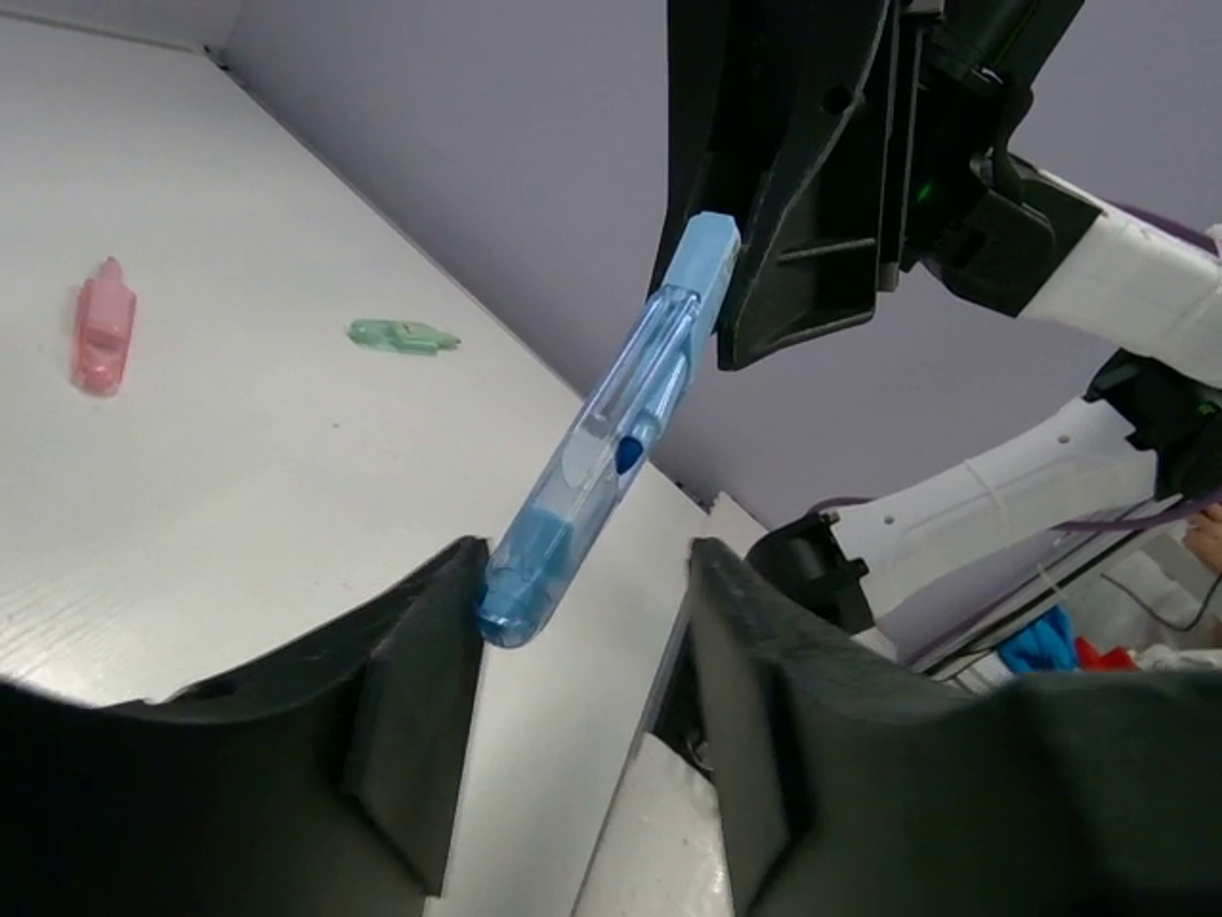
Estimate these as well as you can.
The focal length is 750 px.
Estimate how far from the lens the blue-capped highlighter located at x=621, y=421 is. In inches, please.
The distance between the lens and the blue-capped highlighter located at x=621, y=421 is 5.4 inches.
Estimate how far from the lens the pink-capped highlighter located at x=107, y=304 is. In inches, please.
The distance between the lens and the pink-capped highlighter located at x=107, y=304 is 16.4 inches.
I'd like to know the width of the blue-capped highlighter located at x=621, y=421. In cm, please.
From the image, the width of the blue-capped highlighter located at x=621, y=421 is estimated at 1.5 centimetres.
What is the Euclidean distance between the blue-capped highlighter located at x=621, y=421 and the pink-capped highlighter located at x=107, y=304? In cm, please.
Taking depth into account, the blue-capped highlighter located at x=621, y=421 and the pink-capped highlighter located at x=107, y=304 are 40.9 centimetres apart.
